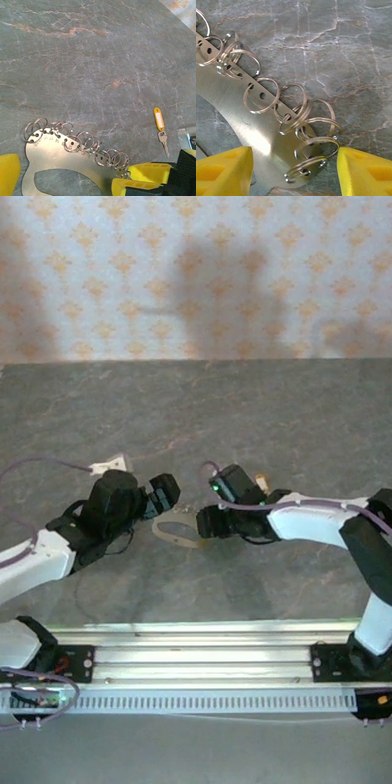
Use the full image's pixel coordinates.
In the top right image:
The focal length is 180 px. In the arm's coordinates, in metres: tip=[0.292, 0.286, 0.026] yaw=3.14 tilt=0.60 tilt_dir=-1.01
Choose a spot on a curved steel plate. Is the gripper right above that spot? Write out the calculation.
Curved steel plate: pixel (216, 95)
Spot straight below the gripper: (299, 151)
Error right in the image ≈ -0.058 m
Error up in the image ≈ 0.032 m
Image right, in the arm's axes = (cos(yaw), sin(yaw)) = (cos(3.14), sin(3.14)) = (-1.000, 0.002)
Image up, in the arm's axes = (-sin(yaw), cos(yaw)) = (-0.002, -1.000)
Move = error right · image right + error up · image up = -0.058 · (-1.000, 0.002) + 0.032 · (-0.002, -1.000) = (0.058, -0.032) m
Goal = tip + move = (0.292, 0.286) + (0.058, -0.032) = (0.350, 0.254) m
Length of the move = √(0.058² + (-0.032)²) = 0.066 m
Lined up (within 0.02 m)? 0.066 ≥ 0.02, so no
